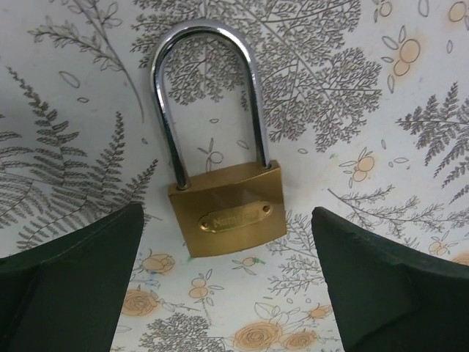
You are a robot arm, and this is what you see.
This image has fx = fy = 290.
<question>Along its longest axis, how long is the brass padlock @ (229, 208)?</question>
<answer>around 4.5 inches</answer>
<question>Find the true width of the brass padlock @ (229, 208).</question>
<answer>around 1.9 inches</answer>
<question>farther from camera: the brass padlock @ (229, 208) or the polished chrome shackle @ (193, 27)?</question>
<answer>the brass padlock</answer>
